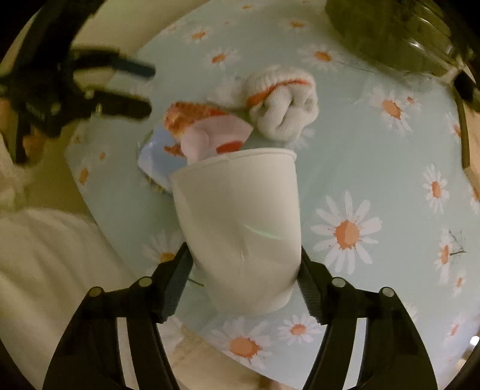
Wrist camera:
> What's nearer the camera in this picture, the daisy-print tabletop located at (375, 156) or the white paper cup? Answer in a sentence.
Comparing how far the daisy-print tabletop and the white paper cup are from the camera, the nearer is the white paper cup.
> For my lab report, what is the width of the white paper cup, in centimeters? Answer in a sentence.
A grasp on the white paper cup requires a jaw opening of about 7 centimeters.
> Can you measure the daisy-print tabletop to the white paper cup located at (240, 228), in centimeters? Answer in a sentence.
The direct distance between the daisy-print tabletop and the white paper cup works out to 14 centimeters.
